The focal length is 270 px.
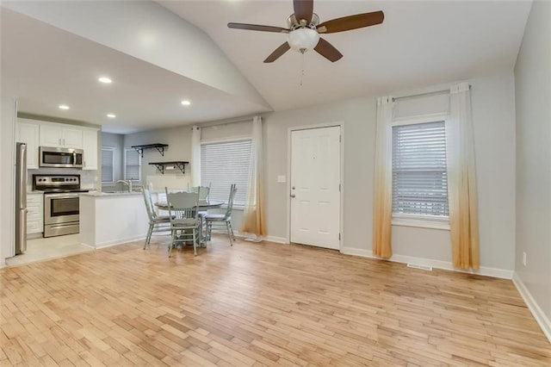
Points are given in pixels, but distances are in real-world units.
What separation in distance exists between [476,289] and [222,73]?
159 inches

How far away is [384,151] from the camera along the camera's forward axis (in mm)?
3754

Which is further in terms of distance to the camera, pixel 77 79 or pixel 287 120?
pixel 287 120

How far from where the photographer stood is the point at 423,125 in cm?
364

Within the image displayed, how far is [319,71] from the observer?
3.71m

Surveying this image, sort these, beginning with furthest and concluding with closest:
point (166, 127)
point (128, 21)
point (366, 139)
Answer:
point (166, 127), point (366, 139), point (128, 21)

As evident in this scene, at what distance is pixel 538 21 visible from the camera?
221 centimetres

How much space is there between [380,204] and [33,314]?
3.93 metres

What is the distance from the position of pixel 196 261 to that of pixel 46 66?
2870 millimetres

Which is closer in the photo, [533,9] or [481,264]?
[533,9]

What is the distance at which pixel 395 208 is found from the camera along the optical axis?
384cm

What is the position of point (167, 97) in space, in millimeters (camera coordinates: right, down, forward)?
(-1649, -1307, 4086)

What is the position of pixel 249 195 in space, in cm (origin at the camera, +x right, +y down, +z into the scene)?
(-50, 22, 515)

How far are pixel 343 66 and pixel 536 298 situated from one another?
10.2 ft

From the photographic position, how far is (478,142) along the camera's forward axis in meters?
3.27

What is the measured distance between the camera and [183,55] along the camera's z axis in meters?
3.20

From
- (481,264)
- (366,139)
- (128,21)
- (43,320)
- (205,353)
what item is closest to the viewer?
(205,353)

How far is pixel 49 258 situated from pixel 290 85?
4301mm

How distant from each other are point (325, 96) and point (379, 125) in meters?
0.96

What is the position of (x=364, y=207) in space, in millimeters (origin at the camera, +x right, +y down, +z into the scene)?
(1344, 357, 4039)

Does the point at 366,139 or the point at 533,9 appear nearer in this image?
the point at 533,9

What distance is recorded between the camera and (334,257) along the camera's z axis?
159 inches

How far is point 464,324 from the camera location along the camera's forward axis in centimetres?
217
